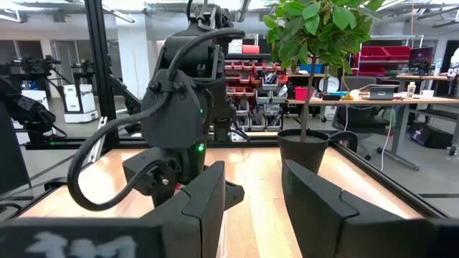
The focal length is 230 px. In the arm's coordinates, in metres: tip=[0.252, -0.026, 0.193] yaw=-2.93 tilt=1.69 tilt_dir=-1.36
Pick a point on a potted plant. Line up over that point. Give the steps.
Potted plant: at (319, 28)
Spot straight below the gripper: below the image
Error right in the image ≈ 0.141 m
Error up in the image ≈ 0.320 m
Image right, in the arm's axes = (cos(yaw), sin(yaw)) = (cos(-2.93), sin(-2.93)) = (-0.978, -0.210)
Image up, in the arm's axes = (-sin(yaw), cos(yaw)) = (0.210, -0.978)
Move = error right × image right + error up × image up = 0.141 × (-0.978, -0.210) + 0.320 × (0.210, -0.978) = (-0.071, -0.343) m
New position = tip + move = (0.252, -0.026) + (-0.071, -0.343) = (0.181, -0.369) m
Length of the move = √((-0.071)² + (-0.343)²) = 0.350 m
Lined up already (within 0.02 m)? 0.350 ≥ 0.02, so no
